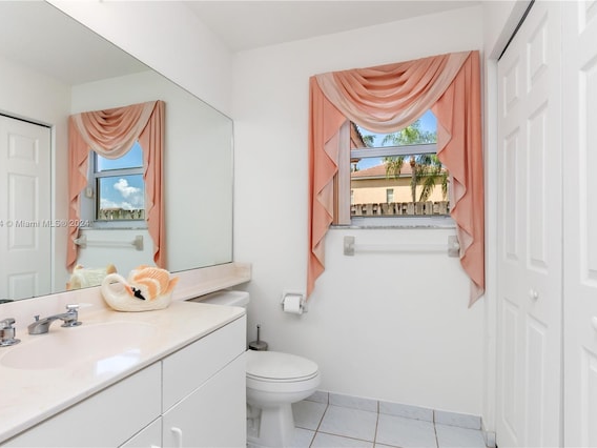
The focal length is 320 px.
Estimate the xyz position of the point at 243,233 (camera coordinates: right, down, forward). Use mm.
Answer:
(-420, 75, 2381)

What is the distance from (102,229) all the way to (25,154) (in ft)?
1.42

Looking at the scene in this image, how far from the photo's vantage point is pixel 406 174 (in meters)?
2.09

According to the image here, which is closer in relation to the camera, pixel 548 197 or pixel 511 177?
pixel 548 197

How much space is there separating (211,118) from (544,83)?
1.85 metres

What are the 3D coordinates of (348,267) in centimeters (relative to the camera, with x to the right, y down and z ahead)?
(33, 29, 212)

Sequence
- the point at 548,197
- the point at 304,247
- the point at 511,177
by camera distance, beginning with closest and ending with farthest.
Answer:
the point at 548,197
the point at 511,177
the point at 304,247

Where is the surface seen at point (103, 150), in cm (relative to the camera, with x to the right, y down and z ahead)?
(-91, -34, 145)

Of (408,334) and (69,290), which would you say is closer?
(69,290)

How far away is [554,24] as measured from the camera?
1.10 meters

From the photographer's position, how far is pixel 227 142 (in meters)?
2.38

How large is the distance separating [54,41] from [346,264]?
186 centimetres

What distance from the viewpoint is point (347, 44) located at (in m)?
2.16

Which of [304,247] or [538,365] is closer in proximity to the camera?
[538,365]

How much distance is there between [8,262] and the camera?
1.07m

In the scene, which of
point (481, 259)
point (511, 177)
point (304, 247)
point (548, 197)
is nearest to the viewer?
point (548, 197)

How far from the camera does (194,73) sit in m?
2.01

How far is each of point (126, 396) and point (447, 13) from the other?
2.49m

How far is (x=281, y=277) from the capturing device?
2273mm

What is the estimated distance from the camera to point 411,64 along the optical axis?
6.50 ft

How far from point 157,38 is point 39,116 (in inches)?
32.6

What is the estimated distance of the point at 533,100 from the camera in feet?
4.20

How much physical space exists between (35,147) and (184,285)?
1.02 meters
